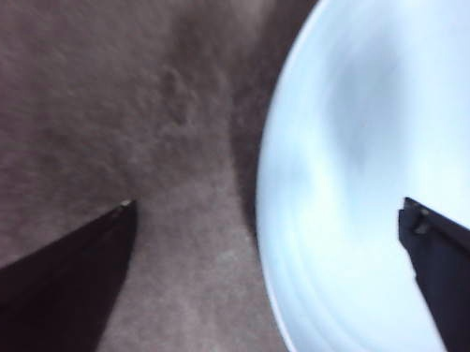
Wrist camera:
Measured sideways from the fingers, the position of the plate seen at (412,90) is 2.2 in to the right.
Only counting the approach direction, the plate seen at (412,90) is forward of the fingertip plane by 1.8 in.
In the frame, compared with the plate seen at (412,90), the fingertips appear lower.
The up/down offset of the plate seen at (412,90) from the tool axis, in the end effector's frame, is 1.1 in up.
